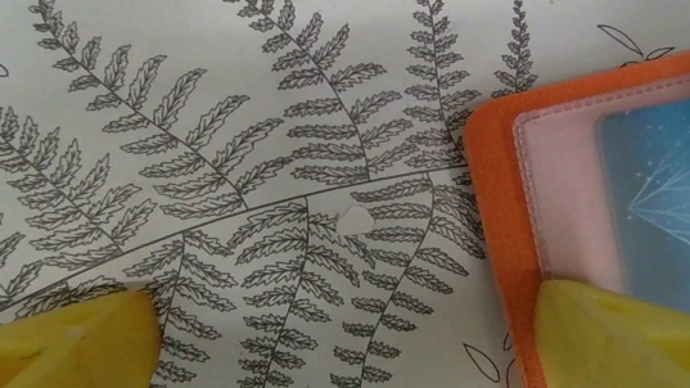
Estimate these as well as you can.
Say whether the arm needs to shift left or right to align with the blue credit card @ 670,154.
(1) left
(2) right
2
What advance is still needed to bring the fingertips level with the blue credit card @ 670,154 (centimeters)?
1.7 cm
